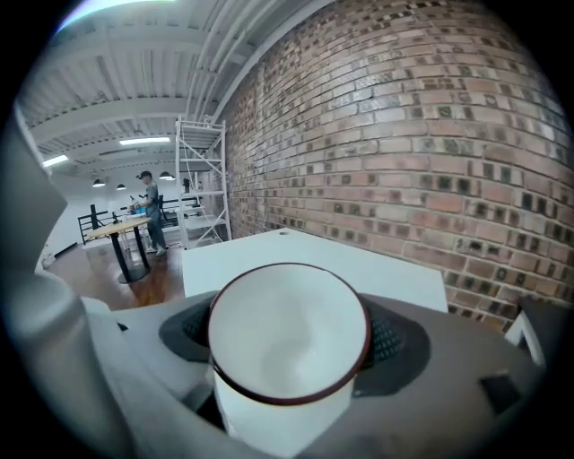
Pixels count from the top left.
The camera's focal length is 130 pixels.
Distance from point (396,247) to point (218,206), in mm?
2366 millimetres

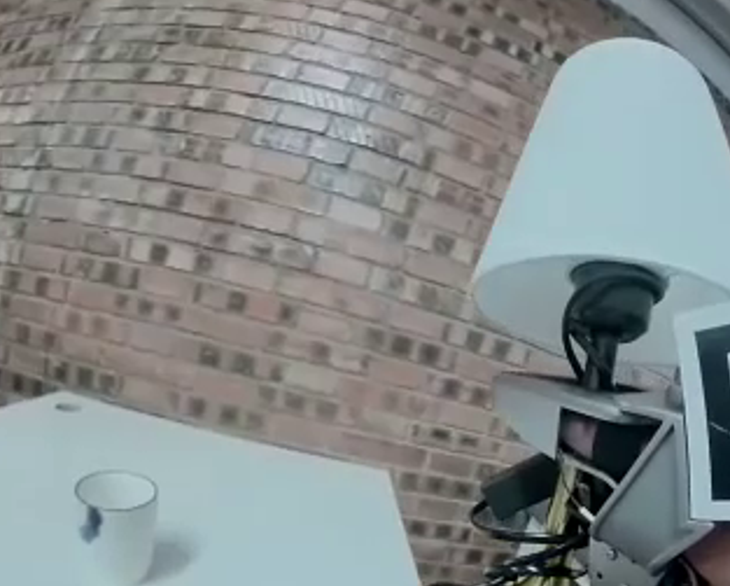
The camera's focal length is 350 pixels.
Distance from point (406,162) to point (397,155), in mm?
26 millimetres

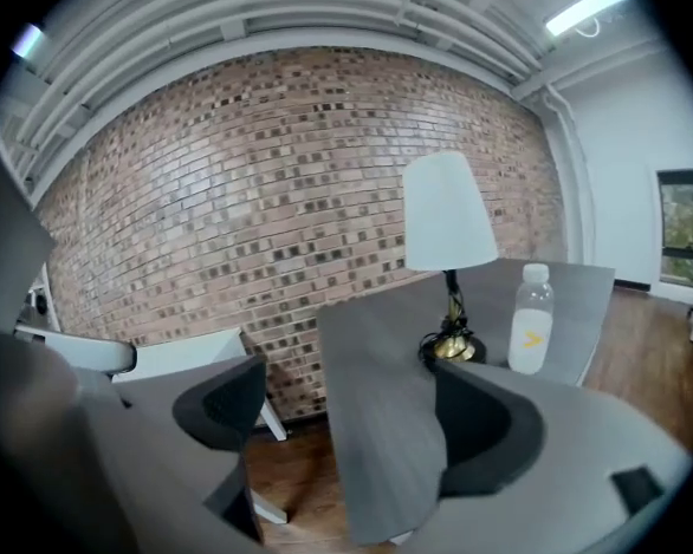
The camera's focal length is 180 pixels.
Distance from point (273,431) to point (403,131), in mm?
1896 millimetres

